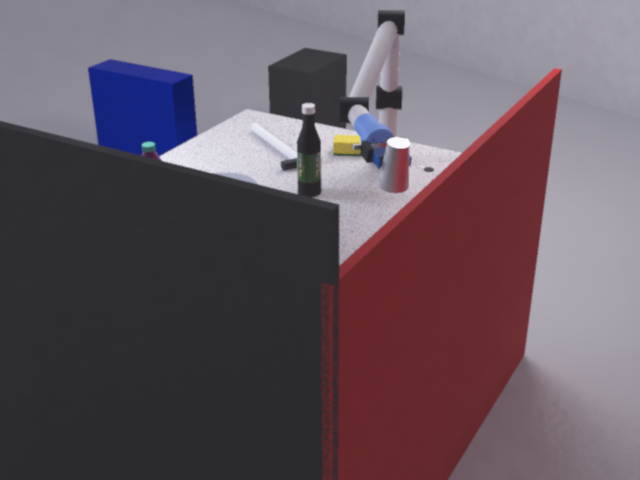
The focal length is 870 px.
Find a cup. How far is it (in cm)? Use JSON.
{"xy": [395, 166], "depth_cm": 182.7}
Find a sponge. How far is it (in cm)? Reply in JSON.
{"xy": [345, 145], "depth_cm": 240.0}
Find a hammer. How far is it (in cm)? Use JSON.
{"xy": [278, 146], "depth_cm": 242.9}
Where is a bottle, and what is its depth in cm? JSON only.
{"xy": [309, 155], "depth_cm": 213.3}
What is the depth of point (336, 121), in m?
3.867
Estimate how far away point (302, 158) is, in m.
2.141
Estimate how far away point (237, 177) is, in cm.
225.9
